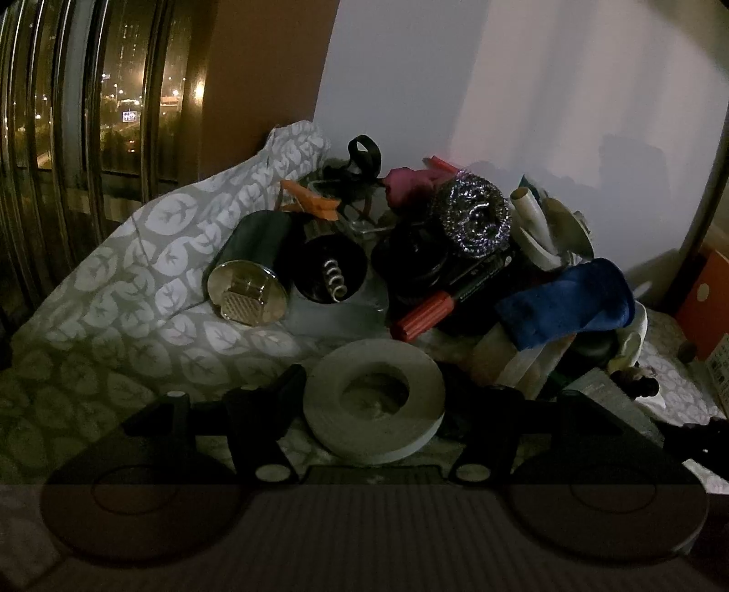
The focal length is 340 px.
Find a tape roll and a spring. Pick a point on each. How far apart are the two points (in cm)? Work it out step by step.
Tape roll: at (376, 395), depth ≈ 13.4 cm
Spring: at (332, 274), depth ≈ 14.4 cm
Difference across the image ≈ 5.4 cm
Depth difference = 14.4 − 13.4 = 1.0 cm
Distance = √(difference across the image² + depth difference²) = √(5.4² + 1.0²) = 5.5 cm
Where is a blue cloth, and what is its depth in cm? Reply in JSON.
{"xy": [591, 297], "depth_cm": 16.0}
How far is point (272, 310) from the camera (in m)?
0.157
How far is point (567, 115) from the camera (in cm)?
23.6
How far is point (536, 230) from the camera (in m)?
0.182
